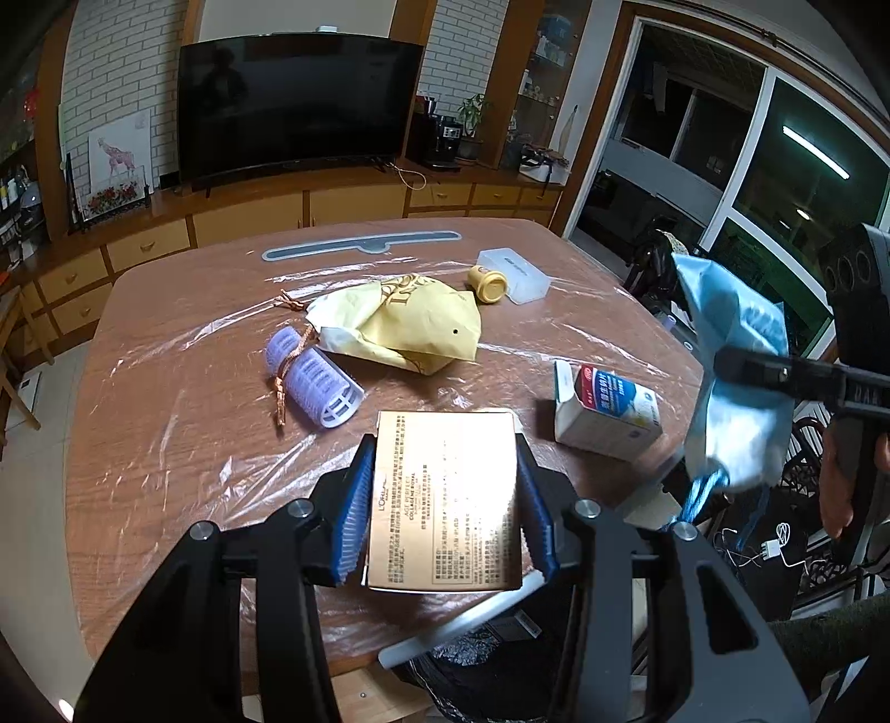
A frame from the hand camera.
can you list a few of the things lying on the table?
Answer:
yellow pouch, purple roller, small cartons, clear container
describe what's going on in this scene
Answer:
a black gripper is holding a gold box over a table with a shiny brownish cover, where several small items are scattered. another gripper on the right is holding a light blue pouch. behind the table there's a long wooden cabinet along the wall, with glass doors off to the right.
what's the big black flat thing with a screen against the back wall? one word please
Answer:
tv
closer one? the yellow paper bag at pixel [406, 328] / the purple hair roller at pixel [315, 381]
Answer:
the purple hair roller
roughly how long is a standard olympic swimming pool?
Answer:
50 metres
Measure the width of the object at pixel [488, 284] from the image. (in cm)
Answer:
4.3 cm
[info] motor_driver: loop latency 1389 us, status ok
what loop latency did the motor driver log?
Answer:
1389 us
